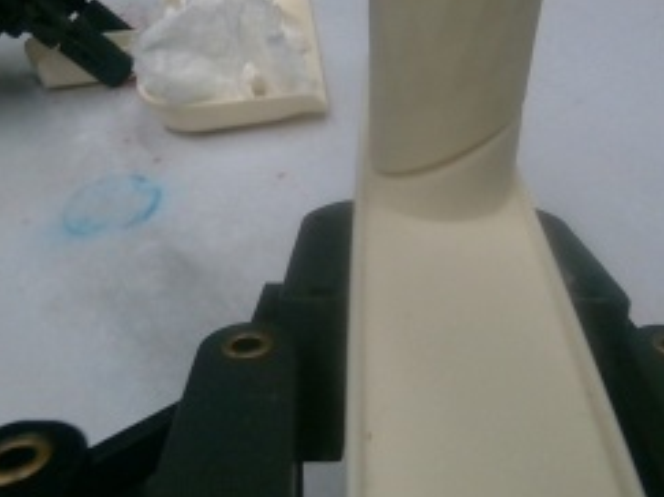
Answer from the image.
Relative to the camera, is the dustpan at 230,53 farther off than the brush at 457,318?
yes

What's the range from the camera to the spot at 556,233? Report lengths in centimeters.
Approximately 9.2 centimeters.

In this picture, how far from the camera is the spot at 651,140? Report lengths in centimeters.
Roughly 29.3 centimeters from the viewpoint.

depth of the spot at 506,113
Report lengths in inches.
3.7 inches, roughly.

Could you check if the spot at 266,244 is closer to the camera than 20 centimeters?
no

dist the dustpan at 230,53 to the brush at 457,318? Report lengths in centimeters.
Close to 28.3 centimeters.

